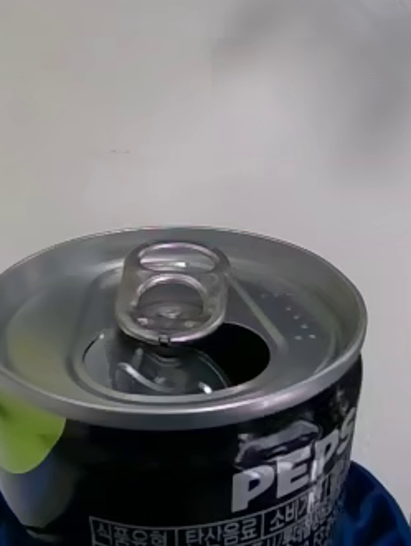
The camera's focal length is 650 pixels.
distance from the surface at (188,51) to the surface at (388,78) is roughly 0.214 metres
The surface at (141,126) is at a depth of 0.415 metres.
The distance from the surface at (5,56) to the surface at (410,124) is 0.350 metres.
Between the surface at (51,218) and the surface at (388,78), the greater distance from the camera belongs to the surface at (388,78).
From where the picture was taken, the surface at (410,124) is about 0.568 metres away.
